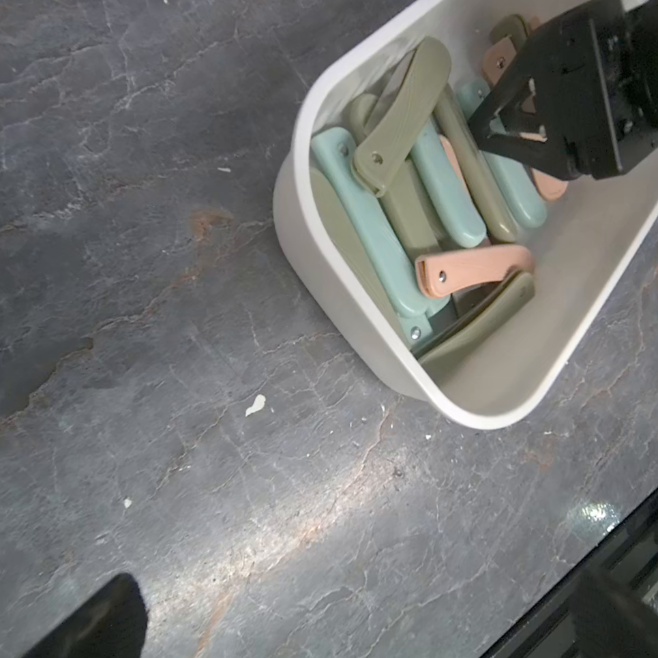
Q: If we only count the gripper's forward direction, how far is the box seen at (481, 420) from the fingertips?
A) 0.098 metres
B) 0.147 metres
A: A
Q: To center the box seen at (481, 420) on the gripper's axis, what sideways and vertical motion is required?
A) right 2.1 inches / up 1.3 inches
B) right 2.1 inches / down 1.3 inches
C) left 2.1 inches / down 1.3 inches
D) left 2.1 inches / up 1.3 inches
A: B
